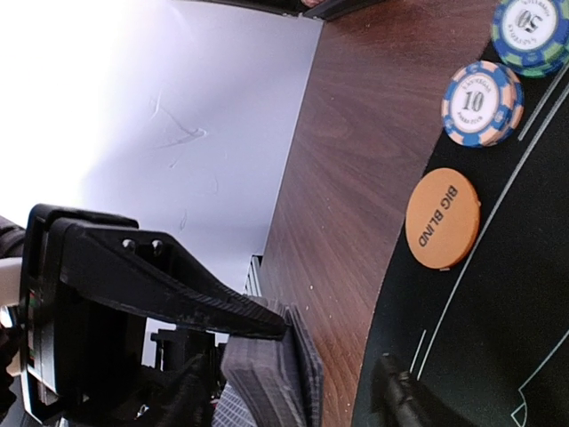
Of the two, the spot at column 459, row 215 and the spot at column 498, row 378, which one is farther back?
the spot at column 459, row 215

Of the spot at column 238, row 54 and the spot at column 236, row 350, which has the smaller depth?
the spot at column 236, row 350

Check whether the distance from the camera to the spot at column 104, row 114 exceeds 30 cm.
yep

How far into the scene is the spot at column 396, row 14, counting from the camera? No need to be exact.
approx. 19 cm

